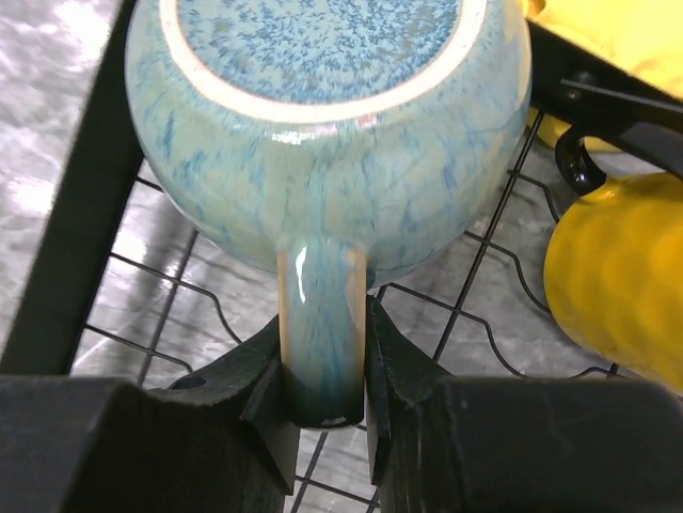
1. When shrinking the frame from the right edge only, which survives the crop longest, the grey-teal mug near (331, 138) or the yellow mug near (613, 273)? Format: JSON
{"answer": "the grey-teal mug"}
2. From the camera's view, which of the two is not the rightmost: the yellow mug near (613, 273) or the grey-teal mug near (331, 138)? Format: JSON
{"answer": "the grey-teal mug"}
